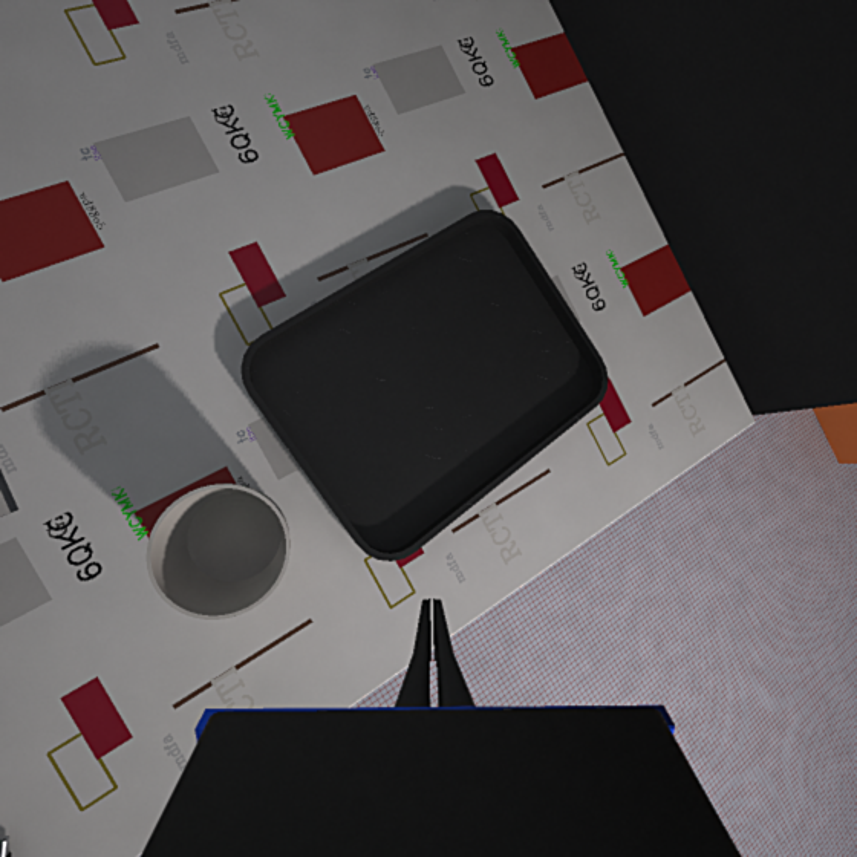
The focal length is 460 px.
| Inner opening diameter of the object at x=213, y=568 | 0.072 metres |
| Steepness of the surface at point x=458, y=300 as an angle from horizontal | 0 degrees |
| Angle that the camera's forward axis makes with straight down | 16 degrees |
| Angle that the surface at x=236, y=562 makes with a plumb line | 90 degrees |
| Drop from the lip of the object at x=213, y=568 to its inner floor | 0.060 metres |
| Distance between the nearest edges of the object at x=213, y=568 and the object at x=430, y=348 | 0.028 metres |
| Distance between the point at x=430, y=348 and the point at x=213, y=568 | 0.227 metres |
